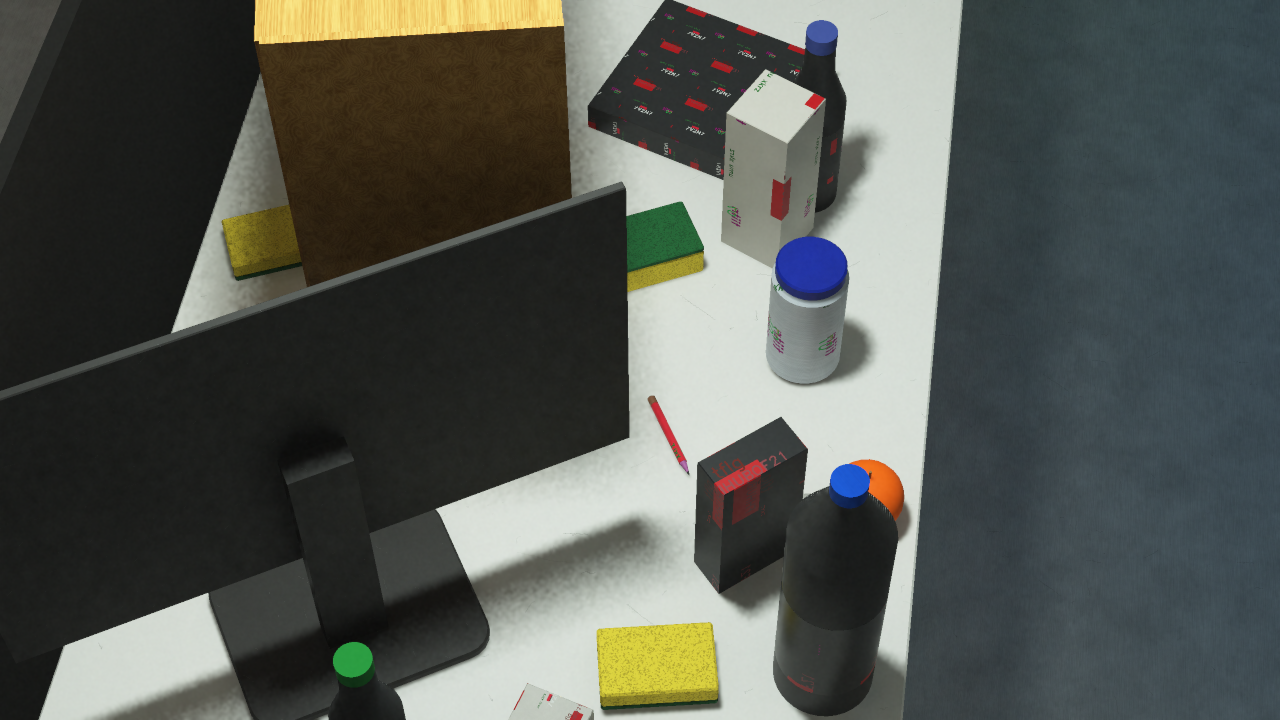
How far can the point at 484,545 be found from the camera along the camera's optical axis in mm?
1942

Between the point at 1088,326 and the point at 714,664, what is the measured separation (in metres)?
1.331

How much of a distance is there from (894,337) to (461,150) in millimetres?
597

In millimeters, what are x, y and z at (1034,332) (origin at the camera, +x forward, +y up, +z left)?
(2997, 39, -555)

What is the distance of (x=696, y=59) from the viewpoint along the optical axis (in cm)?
224.7

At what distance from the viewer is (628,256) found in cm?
208.8

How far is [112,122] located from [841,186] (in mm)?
776

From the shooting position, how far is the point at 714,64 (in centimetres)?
224.3

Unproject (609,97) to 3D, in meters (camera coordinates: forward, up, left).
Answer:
(2.216, 0.273, 0.032)

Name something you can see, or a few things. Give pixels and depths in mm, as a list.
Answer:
- bottle [833,595]: 1670 mm
- pen [668,433]: 2003 mm

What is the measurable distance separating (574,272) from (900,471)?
48.6cm

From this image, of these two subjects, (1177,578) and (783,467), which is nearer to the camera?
(783,467)

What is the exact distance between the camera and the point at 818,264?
194.3cm

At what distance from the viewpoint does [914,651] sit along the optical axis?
8.877 feet

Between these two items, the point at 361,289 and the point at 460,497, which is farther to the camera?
the point at 460,497

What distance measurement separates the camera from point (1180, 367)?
2.961m

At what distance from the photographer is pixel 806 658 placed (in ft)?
5.795

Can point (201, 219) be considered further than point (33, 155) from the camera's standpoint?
Yes
